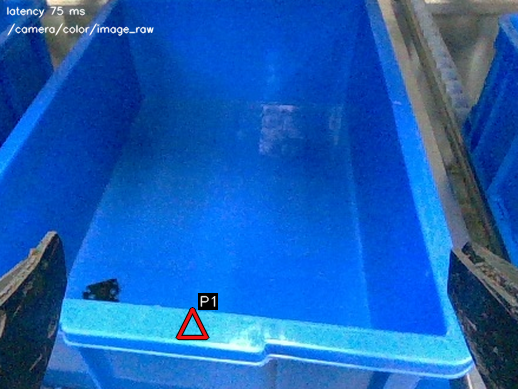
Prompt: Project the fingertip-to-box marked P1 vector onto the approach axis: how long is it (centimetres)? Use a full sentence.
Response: The remaining forward travel before the fingers are even with the box marked P1 is 10.8 cm.

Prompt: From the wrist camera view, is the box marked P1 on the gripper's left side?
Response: yes

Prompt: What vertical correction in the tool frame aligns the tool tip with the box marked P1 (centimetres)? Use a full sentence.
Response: In the gripper frame, the vertical correction needed to align with the box marked P1 is 15.0 cm down.

